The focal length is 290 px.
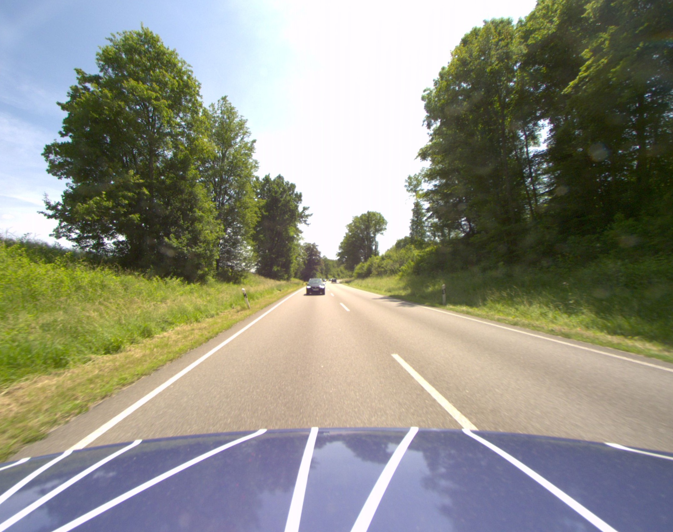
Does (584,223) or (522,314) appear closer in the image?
(522,314)

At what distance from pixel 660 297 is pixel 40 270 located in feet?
68.5

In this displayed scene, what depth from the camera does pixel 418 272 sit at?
41.5 m

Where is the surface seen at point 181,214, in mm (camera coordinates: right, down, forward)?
(-10306, -3404, 18951)

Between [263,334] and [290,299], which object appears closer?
[263,334]

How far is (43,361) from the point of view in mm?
4780

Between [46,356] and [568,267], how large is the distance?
2173 cm

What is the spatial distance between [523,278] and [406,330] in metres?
12.6

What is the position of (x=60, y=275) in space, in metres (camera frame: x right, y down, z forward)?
(-10.73, 0.36, 10.63)

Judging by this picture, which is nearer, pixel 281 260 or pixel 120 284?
pixel 120 284

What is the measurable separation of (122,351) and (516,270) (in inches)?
894

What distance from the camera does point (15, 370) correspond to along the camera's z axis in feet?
13.8

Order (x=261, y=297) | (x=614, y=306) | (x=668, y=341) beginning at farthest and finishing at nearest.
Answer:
1. (x=261, y=297)
2. (x=614, y=306)
3. (x=668, y=341)

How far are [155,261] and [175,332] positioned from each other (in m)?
13.0

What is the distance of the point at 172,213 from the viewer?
1806 centimetres

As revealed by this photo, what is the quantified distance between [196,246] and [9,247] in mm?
9506

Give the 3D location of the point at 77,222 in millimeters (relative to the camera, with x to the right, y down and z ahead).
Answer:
(-14179, -2351, 15181)

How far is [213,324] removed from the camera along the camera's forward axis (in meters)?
10.4

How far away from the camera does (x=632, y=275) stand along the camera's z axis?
1166 cm

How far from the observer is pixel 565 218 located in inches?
901

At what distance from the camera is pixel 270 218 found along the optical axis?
180 ft

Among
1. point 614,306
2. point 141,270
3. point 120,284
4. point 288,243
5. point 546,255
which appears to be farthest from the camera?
point 288,243

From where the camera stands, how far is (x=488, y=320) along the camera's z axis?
10.4 m
